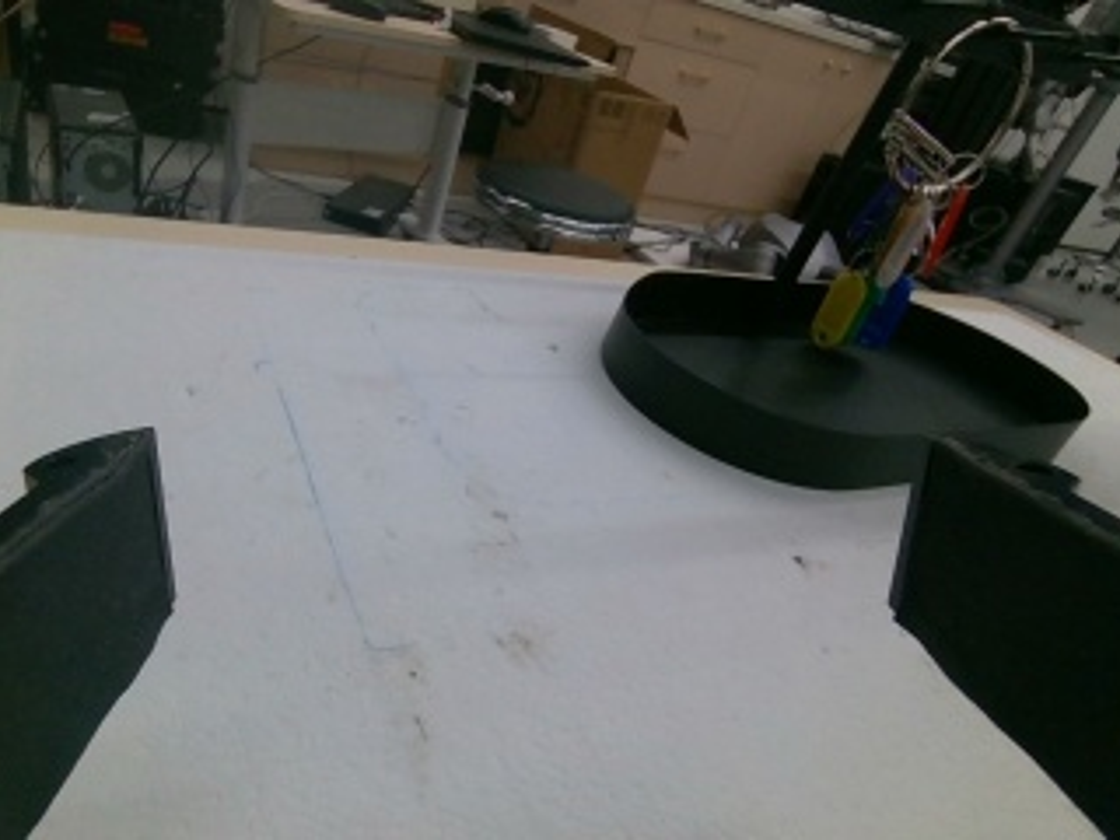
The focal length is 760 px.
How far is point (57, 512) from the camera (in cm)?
6.6
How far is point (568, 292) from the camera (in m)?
0.485
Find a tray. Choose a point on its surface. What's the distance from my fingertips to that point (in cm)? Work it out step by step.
Where the fingertips would meet: at (520, 470), depth ≈ 11.4 cm
Tray: at (764, 449), depth ≈ 32.8 cm
Forward = object depth - fingertip depth = 32.8 - 11.4 = 21.4 cm
Right of the fingertips ≈ 12.4 cm
Down from the fingertips ≈ 0.5 cm
Distance = √(forward² + right² + down²) = √(21.4² + 12.4² + 0.5²) = 24.7 cm
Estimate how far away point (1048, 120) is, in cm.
272.0
